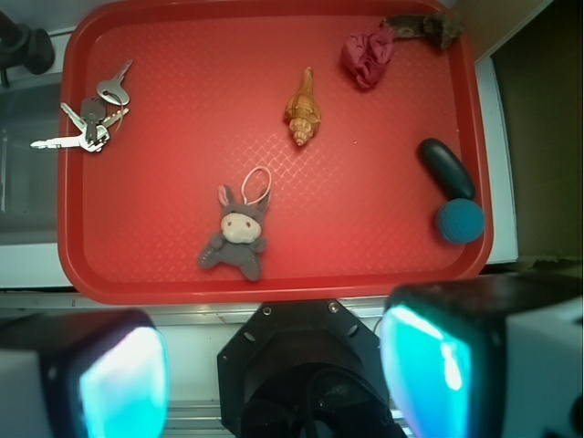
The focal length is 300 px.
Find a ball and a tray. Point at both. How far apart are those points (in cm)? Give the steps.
Ball: pixel (458, 221), depth ≈ 25.9 cm
Tray: pixel (73, 237), depth ≈ 27.0 cm
Difference across the image ≈ 35.0 cm
Depth difference = 27.0 − 25.9 = 1.1 cm
Distance = √(difference across the image² + depth difference²) = √(35.0² + 1.1²) = 35.0 cm
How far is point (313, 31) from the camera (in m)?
0.299
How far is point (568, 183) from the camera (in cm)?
23.8
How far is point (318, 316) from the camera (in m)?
0.257
